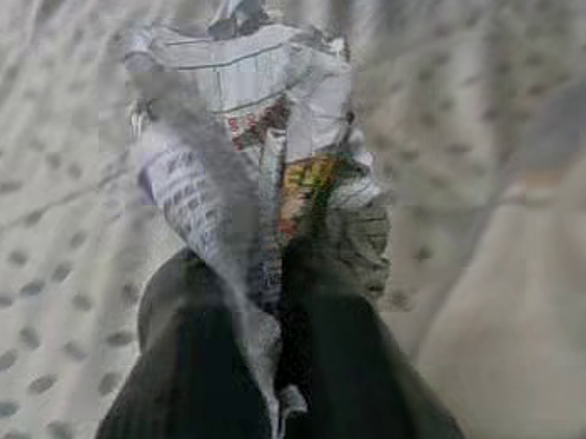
Query: How much more distant from the viewpoint is point (441, 321) than point (219, 179) in cm? Leave out the unit.
Result: 14.5
Query: How much more distant from the viewpoint is point (506, 376) than point (319, 373) in cm? Leave out the unit.
Result: 14.0
Query: How much more distant from the viewpoint is point (44, 423) than point (192, 272) in cm? Leave out the unit.
Result: 12.3
Query: Find the depth of point (580, 434). (in cm) Leave out the unit.
Result: 19.6
Query: From point (506, 376), how far is point (441, 321) in cm? Leave out the unit.
Result: 2.7
